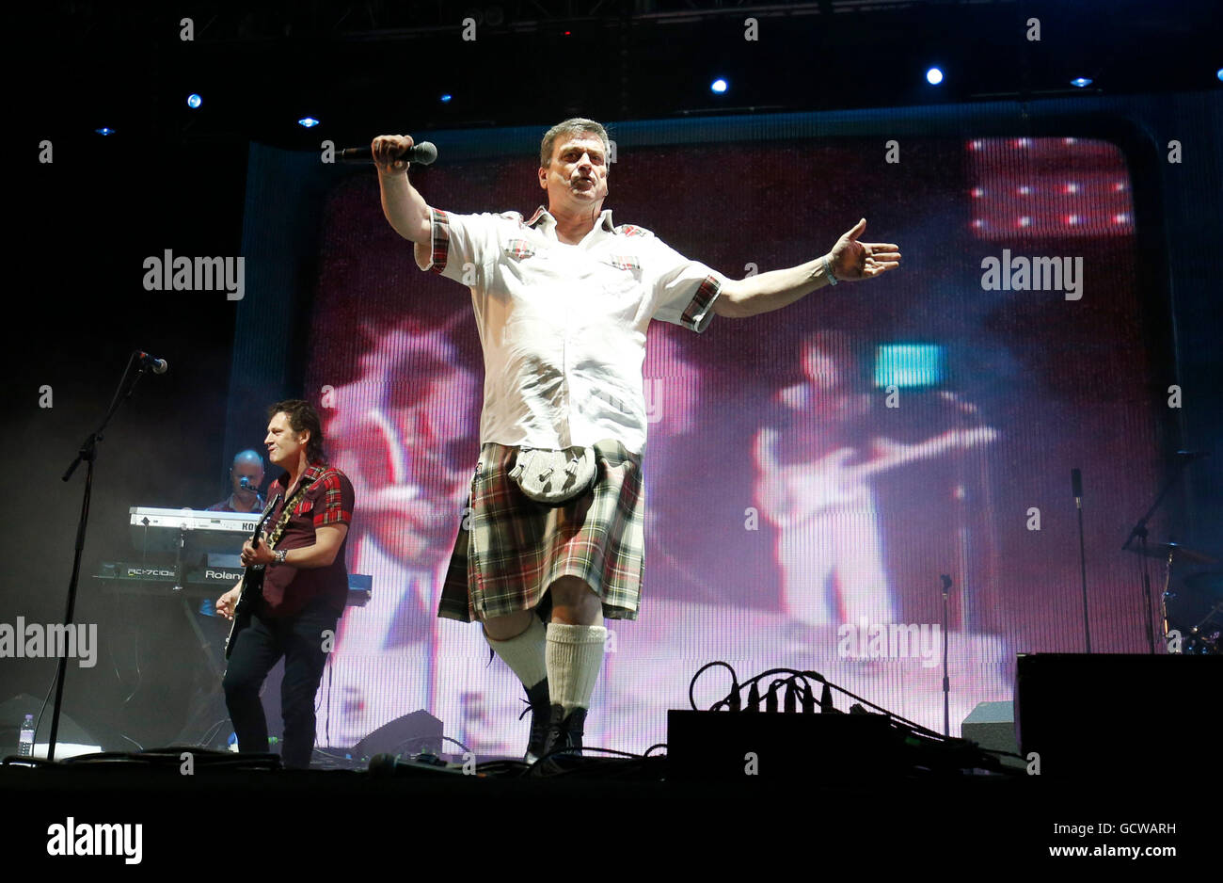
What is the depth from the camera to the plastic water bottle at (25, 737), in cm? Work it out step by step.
Opposite edges: (29, 713), (24, 756)
Physical size parallel to the image plane ≈ 22.4 cm
Apparent size = √((29 - 24)² + (756 - 713)²) = 43 px
Focal length ≈ 1100 px
Distance from the camera = focal length × physical size / apparent size = 1100 × 22.4 / 43 = 573.0 cm
